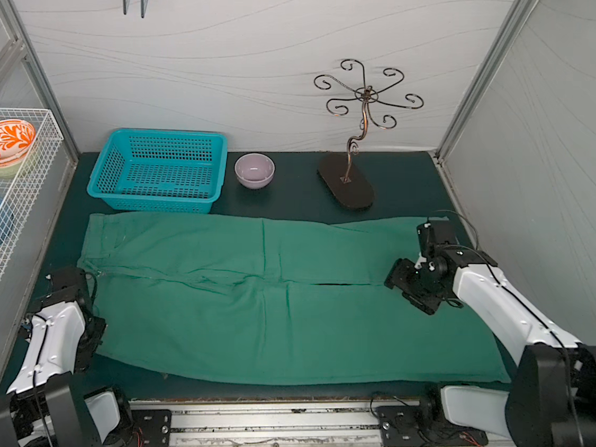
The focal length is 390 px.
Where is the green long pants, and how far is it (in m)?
(200, 298), 0.917 m
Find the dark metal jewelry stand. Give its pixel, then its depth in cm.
(337, 171), 115.2 cm
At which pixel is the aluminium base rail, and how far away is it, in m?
(184, 431), 0.760 m
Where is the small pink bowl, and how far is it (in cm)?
(251, 170), 114.5 cm
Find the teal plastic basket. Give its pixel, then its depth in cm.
(136, 170), 119.1 cm
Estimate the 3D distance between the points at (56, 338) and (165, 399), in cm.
37.0
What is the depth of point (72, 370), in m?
0.509
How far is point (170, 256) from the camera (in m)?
0.993
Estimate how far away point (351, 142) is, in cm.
105.9
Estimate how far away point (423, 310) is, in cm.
79.0
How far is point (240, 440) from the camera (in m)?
0.740
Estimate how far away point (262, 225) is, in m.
1.046
